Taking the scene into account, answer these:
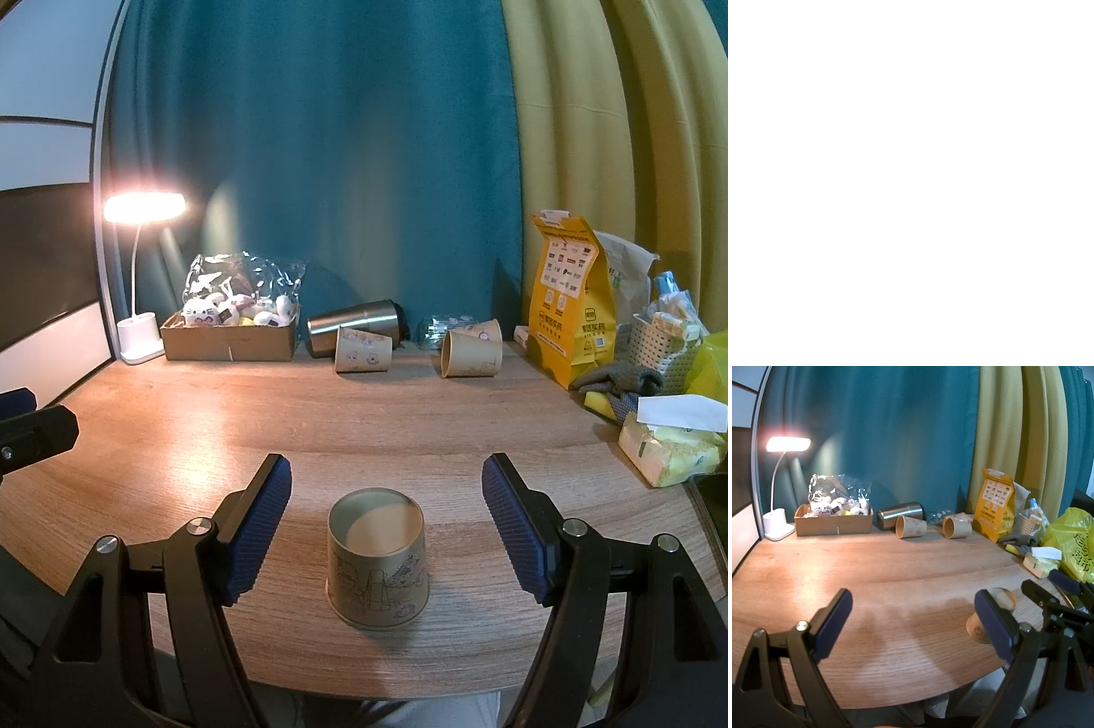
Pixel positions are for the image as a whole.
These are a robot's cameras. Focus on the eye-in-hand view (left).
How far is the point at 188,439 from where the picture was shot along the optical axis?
373 mm

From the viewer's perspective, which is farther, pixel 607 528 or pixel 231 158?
pixel 231 158

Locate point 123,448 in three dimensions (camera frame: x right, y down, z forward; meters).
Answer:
(-0.300, 0.102, 0.343)

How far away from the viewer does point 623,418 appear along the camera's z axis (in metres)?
0.337

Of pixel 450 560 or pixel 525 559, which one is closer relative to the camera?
pixel 525 559

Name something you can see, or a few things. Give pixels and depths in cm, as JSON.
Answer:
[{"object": "desk", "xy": [391, 414], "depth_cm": 43.0}]

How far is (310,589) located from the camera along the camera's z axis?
20.7cm

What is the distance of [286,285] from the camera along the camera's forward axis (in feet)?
2.072

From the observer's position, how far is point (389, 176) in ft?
1.804

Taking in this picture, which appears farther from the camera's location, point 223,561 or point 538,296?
point 538,296

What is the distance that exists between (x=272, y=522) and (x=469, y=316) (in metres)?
0.577

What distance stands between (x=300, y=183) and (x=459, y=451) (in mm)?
519

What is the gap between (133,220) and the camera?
48.3cm

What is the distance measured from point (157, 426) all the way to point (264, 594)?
0.955 feet

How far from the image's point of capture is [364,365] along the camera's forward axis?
52.4 centimetres

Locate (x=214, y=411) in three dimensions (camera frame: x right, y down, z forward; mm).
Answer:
(-202, 62, 433)

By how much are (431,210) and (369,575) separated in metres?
0.580

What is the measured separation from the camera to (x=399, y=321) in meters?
0.589
